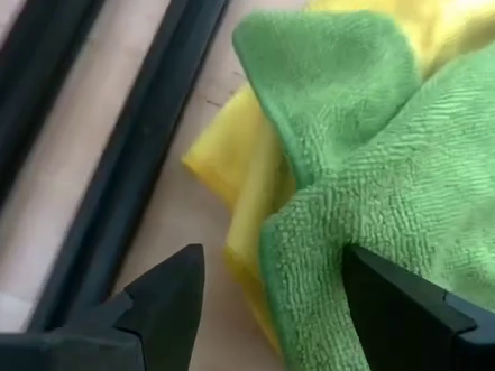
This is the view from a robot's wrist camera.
The left/right displacement of the yellow towel seen at <450, 24> relative to the tool tip is 0.074 m right.
Centering the claw on the green towel seen at <448, 164> means moving it 0.054 m right and 0.027 m up.
The yellow towel seen at <450, 24> lies at roughly 0.147 m from the camera.
Ignoring sideways offset, the green towel seen at <448, 164> is ahead of the fingertips along the tool axis by 0.015 m.
Pointing the TCP at the yellow towel seen at <450, 24> means moving it in the image up.
